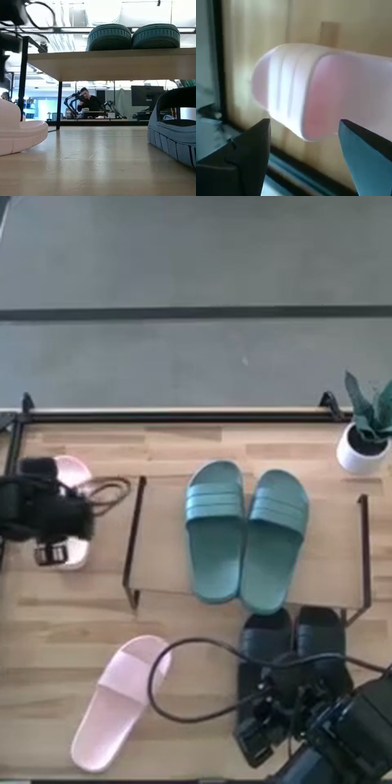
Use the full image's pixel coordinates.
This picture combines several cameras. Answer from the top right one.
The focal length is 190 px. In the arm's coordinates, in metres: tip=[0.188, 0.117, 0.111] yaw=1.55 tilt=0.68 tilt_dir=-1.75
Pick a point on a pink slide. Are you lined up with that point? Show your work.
Pink slide: at (373, 98)
Going straight down, the gripper lands at: (362, 93)
Gap right in the image ≈ 0.010 m
Gap up in the image ≈ -0.004 m
Image right, in the arm's axes = (cos(yaw), sin(yaw)) = (cos(1.55), sin(1.55)) = (0.021, 1.000)
Image up, in the arm's axes = (-sin(yaw), cos(yaw)) = (-1.000, 0.021)
Move = gap right * image right + gap up * image up = 0.010 * (0.021, 1.000) + (-0.004) * (-1.000, 0.021) = (0.004, 0.010) m
Target = tip + move = (0.188, 0.117) + (0.004, 0.010) = (0.192, 0.127) m
Length of the move = sqrt(0.004^2 + 0.010^2) = 0.011 m
Lined up (within 0.02 m)? 0.011 < 0.02, so yes
